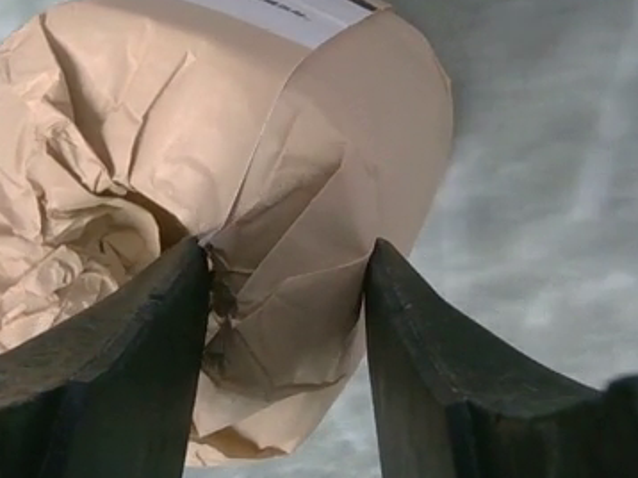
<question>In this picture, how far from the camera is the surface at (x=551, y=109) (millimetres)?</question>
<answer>224</answer>
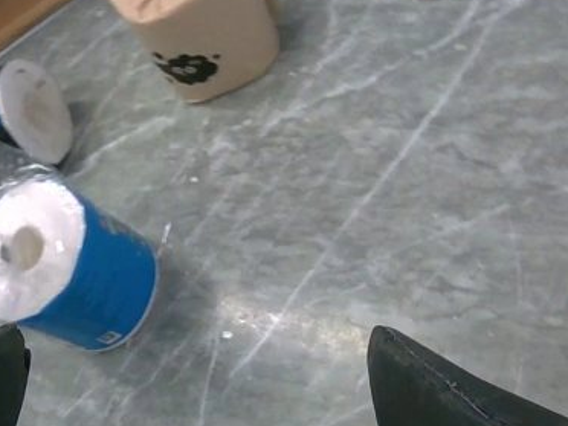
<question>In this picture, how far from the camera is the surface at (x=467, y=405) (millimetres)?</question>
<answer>94</answer>
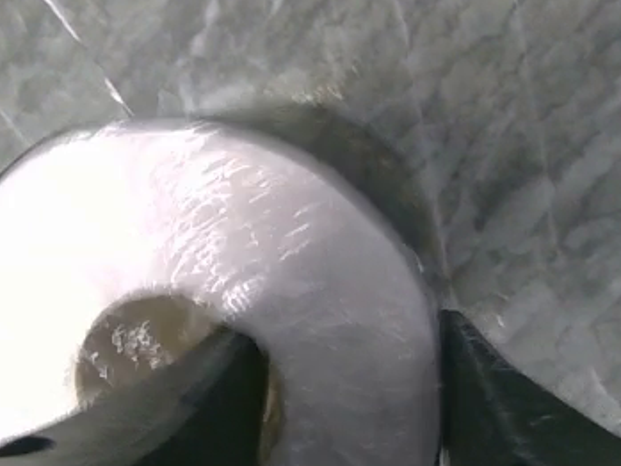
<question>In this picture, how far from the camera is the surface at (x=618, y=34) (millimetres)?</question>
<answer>198</answer>
